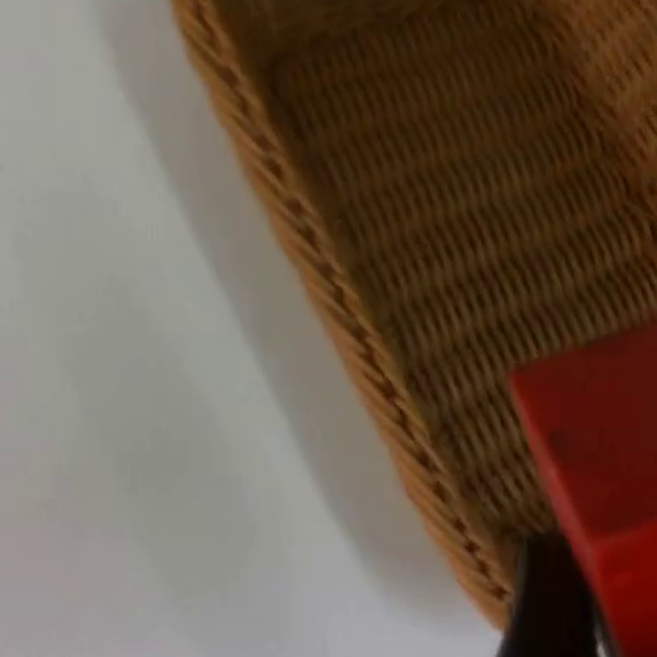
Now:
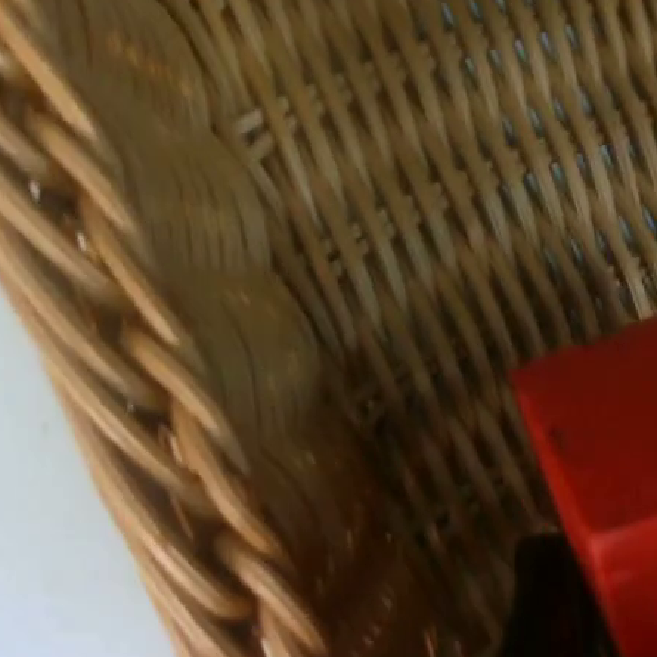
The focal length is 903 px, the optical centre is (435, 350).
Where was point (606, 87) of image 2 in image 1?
[485, 221]
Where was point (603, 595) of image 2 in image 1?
on the gripper
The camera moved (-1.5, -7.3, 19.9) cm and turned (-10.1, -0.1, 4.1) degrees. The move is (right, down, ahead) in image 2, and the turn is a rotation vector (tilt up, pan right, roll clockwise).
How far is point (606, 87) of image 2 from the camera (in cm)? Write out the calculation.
In image 1: (485, 221)
Lens distortion: small
With the camera's turn undone = (485, 221) rotated by (10.1, 0.1, -4.1) degrees = (473, 49)
Parallax in x = 473 - 606 = -133 px
Pixels from centre = 473 - 435 = 38 px
Depth = (focal length × move right - pixels from centre × move ahead) / parallax = (903 × (-1.5) - 38 × 19.9) / (-133) = (-1354.5 - 756.2) / (-133) = -2110.7 / (-133) = 15.9 cm
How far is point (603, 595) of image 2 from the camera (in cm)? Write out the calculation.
In image 1: it moves with the camera, so can't triangulate
Estimated depth ≈ 8.7 cm
